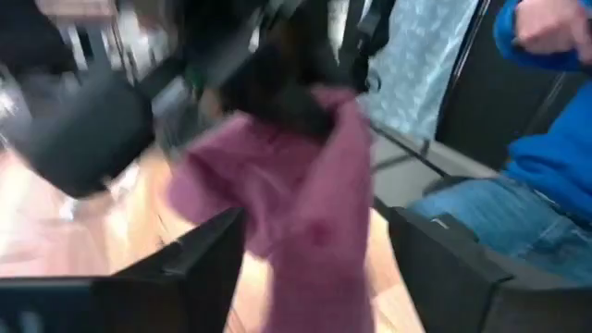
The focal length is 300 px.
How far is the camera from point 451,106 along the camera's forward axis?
224.6 centimetres

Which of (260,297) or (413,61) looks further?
(413,61)

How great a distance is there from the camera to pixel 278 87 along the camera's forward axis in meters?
0.126

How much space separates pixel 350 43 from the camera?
0.744m

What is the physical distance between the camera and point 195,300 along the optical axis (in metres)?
0.063

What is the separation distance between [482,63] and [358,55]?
66.99 inches

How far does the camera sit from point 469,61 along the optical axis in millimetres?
2056

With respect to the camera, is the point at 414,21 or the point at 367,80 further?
the point at 414,21

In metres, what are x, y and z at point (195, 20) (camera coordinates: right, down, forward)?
(-0.040, -0.058, 0.115)

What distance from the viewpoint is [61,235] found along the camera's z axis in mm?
322

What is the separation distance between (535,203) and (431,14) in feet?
6.974

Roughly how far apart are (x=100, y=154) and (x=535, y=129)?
231.1 centimetres

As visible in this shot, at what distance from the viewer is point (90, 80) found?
9.4 centimetres

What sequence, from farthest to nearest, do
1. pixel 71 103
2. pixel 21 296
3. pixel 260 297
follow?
pixel 260 297, pixel 71 103, pixel 21 296

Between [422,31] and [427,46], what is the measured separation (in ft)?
0.416

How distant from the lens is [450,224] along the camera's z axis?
32.9cm

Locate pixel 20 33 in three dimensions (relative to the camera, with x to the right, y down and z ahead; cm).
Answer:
(-33.7, -16.5, 36.1)
